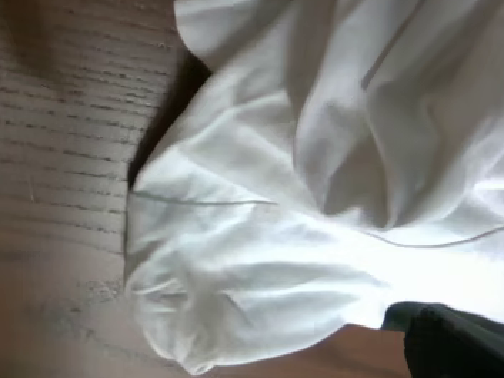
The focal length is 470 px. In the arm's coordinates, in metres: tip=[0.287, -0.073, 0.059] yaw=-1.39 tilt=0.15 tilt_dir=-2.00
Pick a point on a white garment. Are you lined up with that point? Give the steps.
White garment: pixel (396, 161)
Where the gripper would land: (165, 177)
Offset right in the image ≈ 0.062 m
Offset up in the image ≈ 0.014 m
Image right, in the arm's axes = (cos(yaw), sin(yaw)) = (cos(-1.39), sin(-1.39)) = (0.180, -0.984)
Image up, in the arm's axes = (-sin(yaw), cos(yaw)) = (0.984, 0.180)
Move = offset right · image right + offset up · image up = 0.062 · (0.180, -0.984) + 0.014 · (0.984, 0.180) = (0.025, -0.058) m
Target = tip + move = (0.287, -0.073) + (0.025, -0.058) = (0.312, -0.131) m
Distance to move = √(0.025² + (-0.058)²) = 0.063 m
Lined up (within 0.02 m)? 0.063 ≥ 0.02, so no
